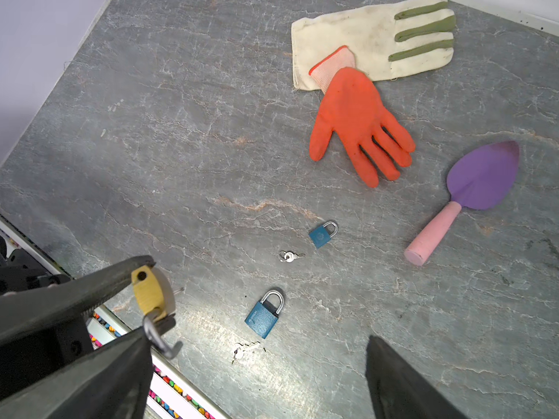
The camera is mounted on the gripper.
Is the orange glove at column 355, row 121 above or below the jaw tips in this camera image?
Above

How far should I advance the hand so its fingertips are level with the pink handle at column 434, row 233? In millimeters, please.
212 mm

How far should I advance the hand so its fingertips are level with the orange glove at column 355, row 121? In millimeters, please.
327 mm

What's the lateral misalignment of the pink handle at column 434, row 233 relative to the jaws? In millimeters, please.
Right by 235 mm

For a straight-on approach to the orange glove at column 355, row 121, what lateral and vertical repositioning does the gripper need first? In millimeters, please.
Right by 152 mm / up by 33 mm

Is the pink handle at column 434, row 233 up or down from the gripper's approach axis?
Down

